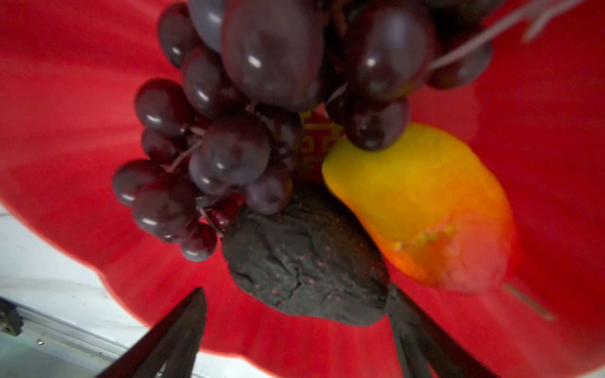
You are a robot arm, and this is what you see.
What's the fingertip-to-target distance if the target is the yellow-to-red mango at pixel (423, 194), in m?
0.068
